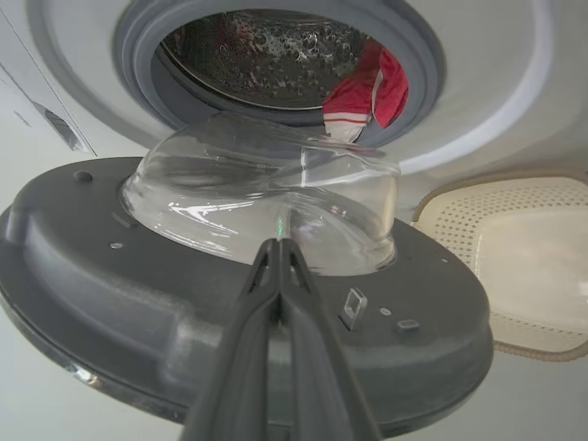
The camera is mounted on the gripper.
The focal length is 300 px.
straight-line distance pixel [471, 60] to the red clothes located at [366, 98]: 172mm.
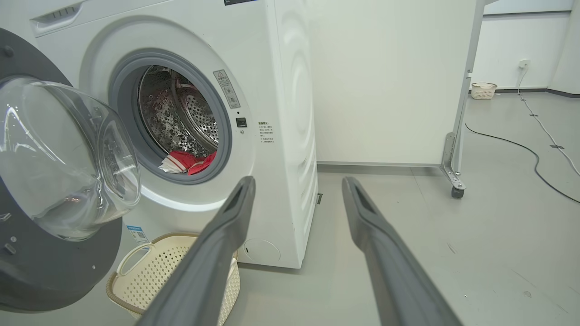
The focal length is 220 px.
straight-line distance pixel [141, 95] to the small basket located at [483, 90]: 2915mm.
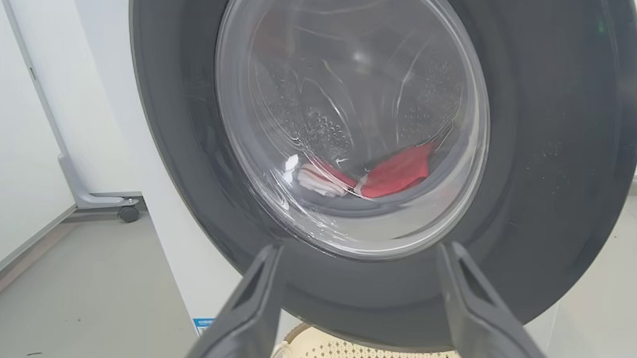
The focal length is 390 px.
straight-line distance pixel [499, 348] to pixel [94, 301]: 1088mm.
